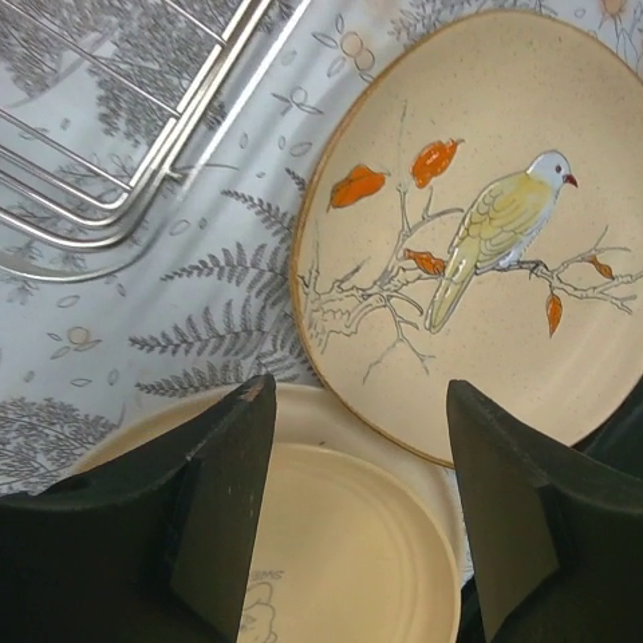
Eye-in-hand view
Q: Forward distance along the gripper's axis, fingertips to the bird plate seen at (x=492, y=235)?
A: Approx. 11.0 cm.
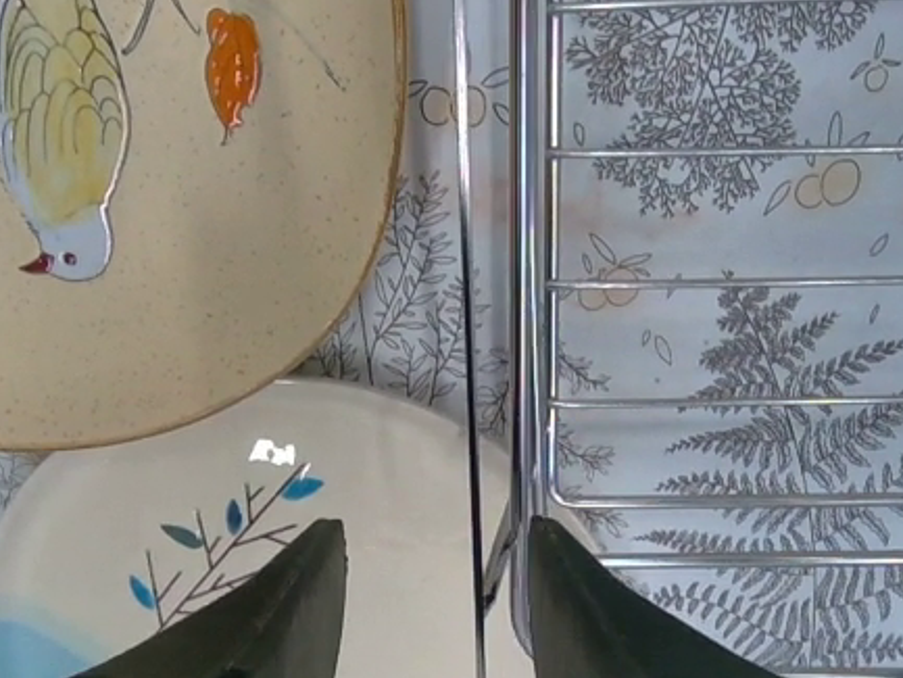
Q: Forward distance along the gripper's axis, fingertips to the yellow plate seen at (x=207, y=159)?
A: Approx. 9.9 cm.
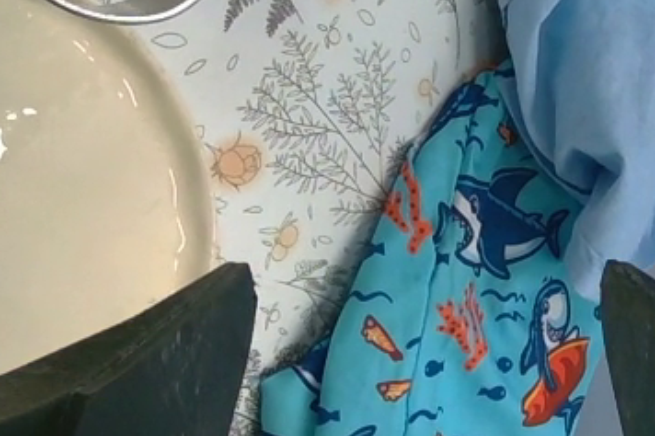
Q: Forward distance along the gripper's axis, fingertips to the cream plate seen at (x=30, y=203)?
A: Approx. 5.1 cm.
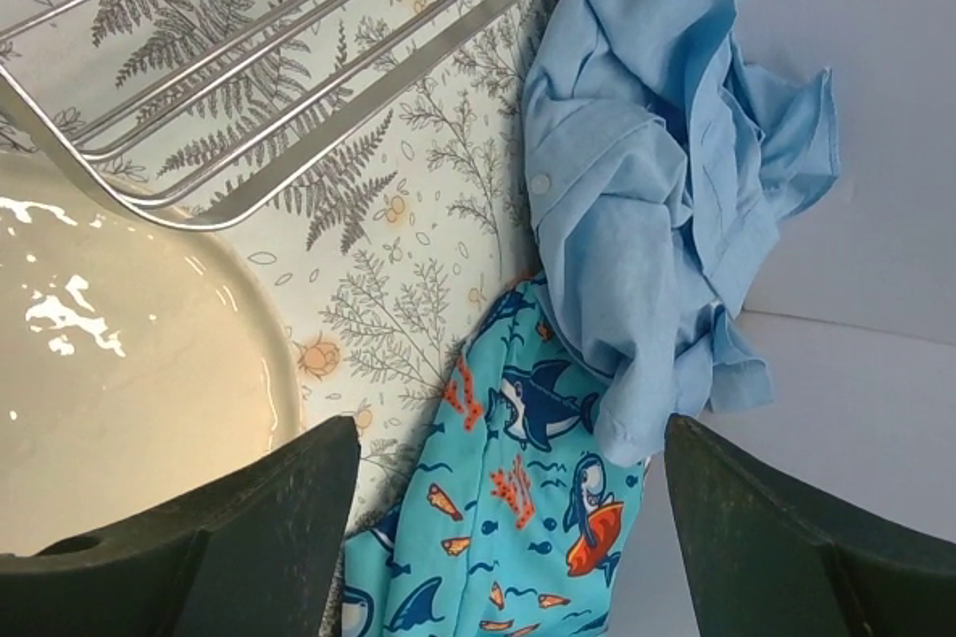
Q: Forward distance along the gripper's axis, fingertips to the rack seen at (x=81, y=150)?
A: Approx. 9.8 cm.
